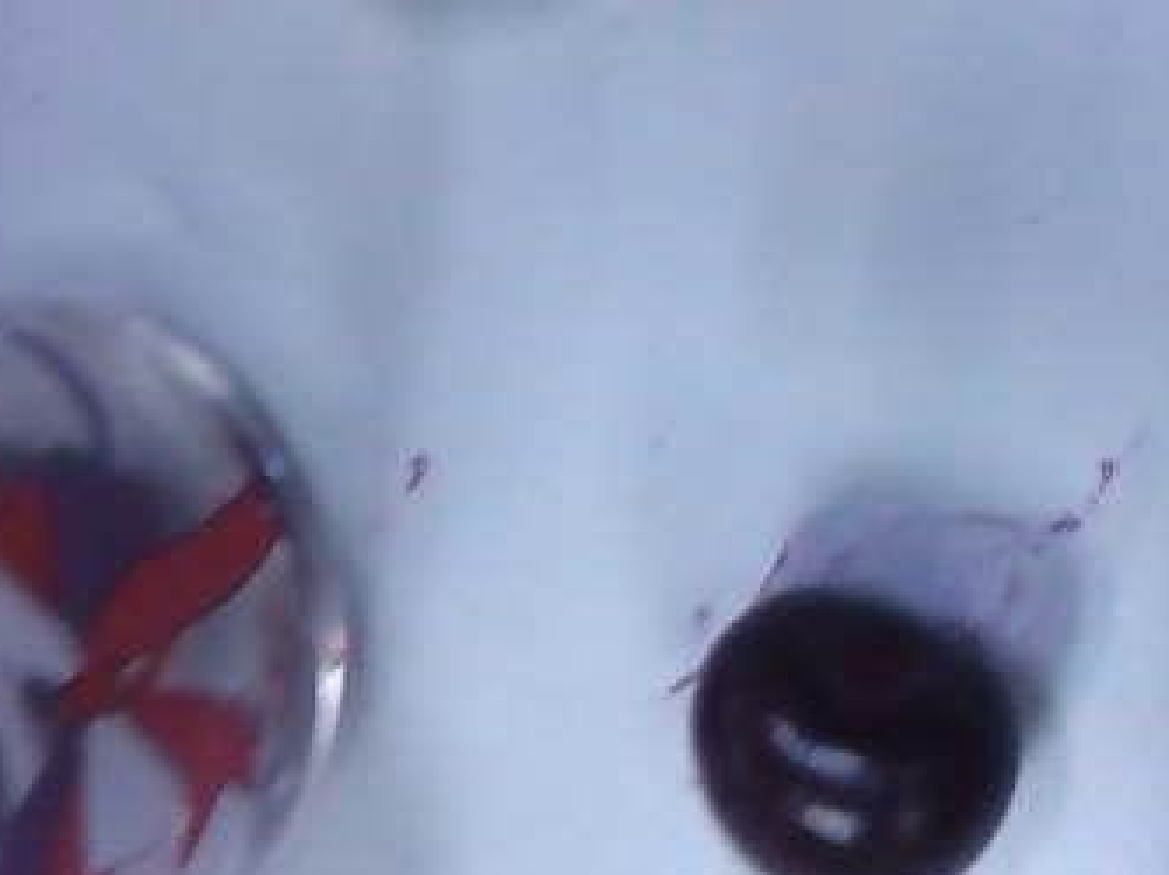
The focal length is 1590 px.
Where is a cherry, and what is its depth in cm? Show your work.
Pixel: (852, 743)
Edge pixels: (699, 685), (1002, 812)
Size in pixels = √((1002 - 699)² + (812 - 685)²) = 329 px
Physical size ≈ 2.7 cm
Distance from the camera = focal length × physical size / size in pixels = 1590 × 2.7 / 329 = 13.0 cm
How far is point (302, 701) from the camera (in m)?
0.168
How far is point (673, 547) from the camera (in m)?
0.156
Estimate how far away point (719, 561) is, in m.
0.154
